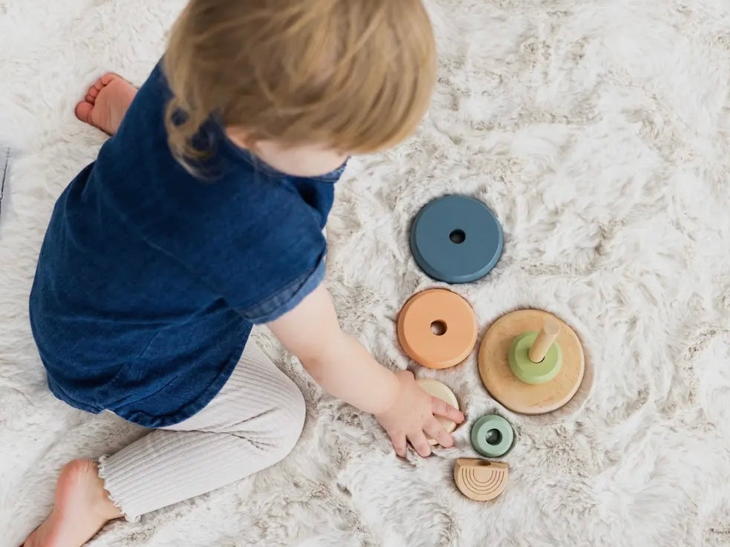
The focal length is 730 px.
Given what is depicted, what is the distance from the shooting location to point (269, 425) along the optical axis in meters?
0.75

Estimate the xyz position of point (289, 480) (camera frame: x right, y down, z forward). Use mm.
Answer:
(-82, 225, 793)

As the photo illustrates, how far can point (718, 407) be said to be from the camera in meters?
0.81

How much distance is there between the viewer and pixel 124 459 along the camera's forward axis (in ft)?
2.50

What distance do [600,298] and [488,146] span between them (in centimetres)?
22

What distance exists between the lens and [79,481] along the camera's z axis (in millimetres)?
750

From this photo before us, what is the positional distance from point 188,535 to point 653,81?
765 mm

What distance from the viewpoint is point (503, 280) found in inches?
33.3

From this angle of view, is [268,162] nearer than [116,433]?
Yes

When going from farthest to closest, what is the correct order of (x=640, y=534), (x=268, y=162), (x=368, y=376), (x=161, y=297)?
(x=640, y=534), (x=368, y=376), (x=161, y=297), (x=268, y=162)

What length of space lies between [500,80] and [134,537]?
680mm

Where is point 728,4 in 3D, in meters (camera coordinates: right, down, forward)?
(0.46, -0.34, 0.94)

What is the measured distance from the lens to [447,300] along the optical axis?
0.82 meters

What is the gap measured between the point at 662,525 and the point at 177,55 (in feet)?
2.21

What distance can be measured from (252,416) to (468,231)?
321 mm

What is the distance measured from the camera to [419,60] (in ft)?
1.37

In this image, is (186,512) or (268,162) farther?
(186,512)

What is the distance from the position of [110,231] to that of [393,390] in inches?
12.4

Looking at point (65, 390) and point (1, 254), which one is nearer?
point (65, 390)

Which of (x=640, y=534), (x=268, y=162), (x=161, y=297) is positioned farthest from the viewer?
(x=640, y=534)

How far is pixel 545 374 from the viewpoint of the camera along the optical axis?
0.78 meters

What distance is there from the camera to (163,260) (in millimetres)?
526

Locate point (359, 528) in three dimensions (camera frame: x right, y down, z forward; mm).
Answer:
(-6, 268, 770)
